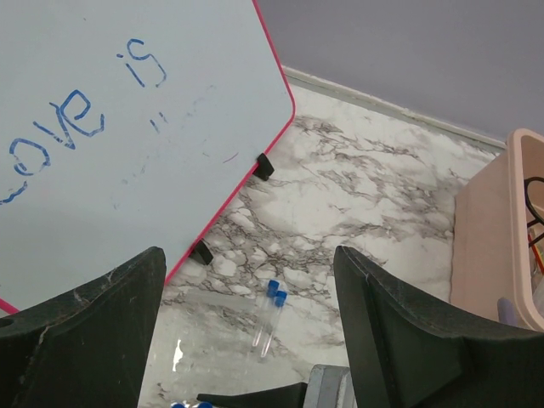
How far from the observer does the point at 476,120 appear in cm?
70.7

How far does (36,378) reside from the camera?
0.062 metres

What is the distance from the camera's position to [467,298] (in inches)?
18.55

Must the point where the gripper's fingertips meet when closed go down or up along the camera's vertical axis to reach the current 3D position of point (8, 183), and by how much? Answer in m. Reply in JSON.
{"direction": "up", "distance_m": 0.036}

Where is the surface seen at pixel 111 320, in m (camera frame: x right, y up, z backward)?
(-0.041, -0.030, -0.094)

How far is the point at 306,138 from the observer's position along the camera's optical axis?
582 mm

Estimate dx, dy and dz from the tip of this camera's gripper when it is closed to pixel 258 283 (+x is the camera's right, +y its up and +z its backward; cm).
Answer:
(-0.8, -7.7, -30.1)

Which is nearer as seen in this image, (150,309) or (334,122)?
(150,309)

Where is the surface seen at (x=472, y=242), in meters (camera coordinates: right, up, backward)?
(0.277, -0.054, -0.508)

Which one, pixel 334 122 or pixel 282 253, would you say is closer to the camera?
pixel 282 253

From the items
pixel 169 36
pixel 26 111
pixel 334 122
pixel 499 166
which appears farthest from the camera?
pixel 334 122

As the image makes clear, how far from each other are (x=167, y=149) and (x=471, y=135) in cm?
59.0

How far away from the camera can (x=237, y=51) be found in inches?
17.40

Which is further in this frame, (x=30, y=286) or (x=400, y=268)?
(x=400, y=268)

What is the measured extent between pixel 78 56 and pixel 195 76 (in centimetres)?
12.4

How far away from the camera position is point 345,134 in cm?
61.0

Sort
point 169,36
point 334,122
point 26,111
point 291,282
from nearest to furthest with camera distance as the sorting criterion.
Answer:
point 26,111, point 169,36, point 291,282, point 334,122

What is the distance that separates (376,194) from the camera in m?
0.569

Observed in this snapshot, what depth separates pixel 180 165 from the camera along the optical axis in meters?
0.396

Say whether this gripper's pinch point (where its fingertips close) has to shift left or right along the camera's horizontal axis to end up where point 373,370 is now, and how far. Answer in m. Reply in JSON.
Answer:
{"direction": "right", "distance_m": 0.036}

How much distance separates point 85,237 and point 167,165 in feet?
0.355

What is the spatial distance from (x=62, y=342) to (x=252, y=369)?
1.204 feet

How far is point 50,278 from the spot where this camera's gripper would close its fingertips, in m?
0.239

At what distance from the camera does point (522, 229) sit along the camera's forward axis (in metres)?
0.415

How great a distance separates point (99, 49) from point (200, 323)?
291mm

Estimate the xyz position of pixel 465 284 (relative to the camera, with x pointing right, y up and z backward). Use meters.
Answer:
(0.258, -0.107, -0.489)

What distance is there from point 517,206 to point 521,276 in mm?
92
